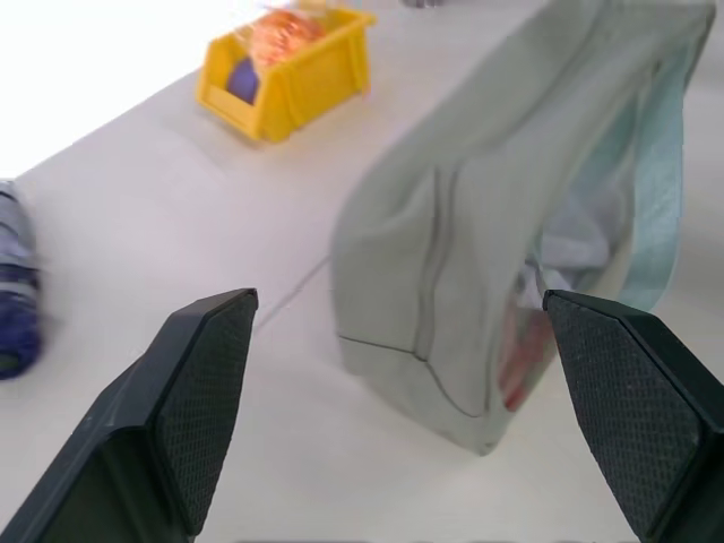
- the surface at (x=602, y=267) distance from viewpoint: 9.9 in
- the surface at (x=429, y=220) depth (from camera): 6.6 in
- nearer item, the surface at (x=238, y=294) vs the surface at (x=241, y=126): the surface at (x=238, y=294)
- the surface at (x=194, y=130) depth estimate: 20.2 in
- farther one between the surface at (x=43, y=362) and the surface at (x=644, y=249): the surface at (x=43, y=362)
